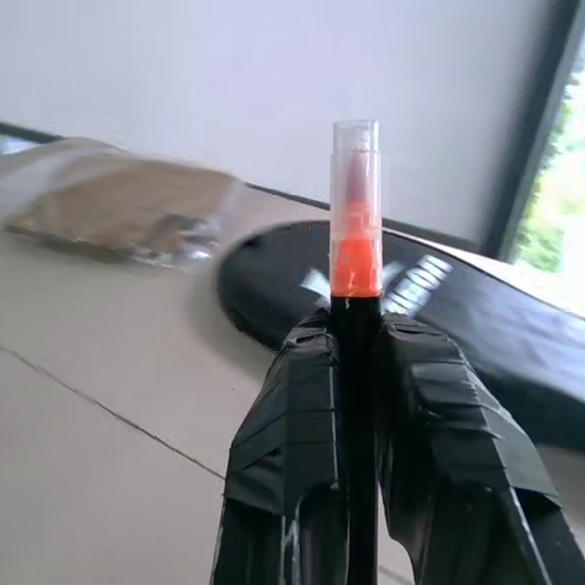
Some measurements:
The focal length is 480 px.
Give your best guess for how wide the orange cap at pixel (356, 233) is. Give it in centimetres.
roughly 1.0 centimetres
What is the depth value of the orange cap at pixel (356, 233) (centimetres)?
roughly 9.4 centimetres
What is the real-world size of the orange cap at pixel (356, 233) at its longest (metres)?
roughly 0.036 metres
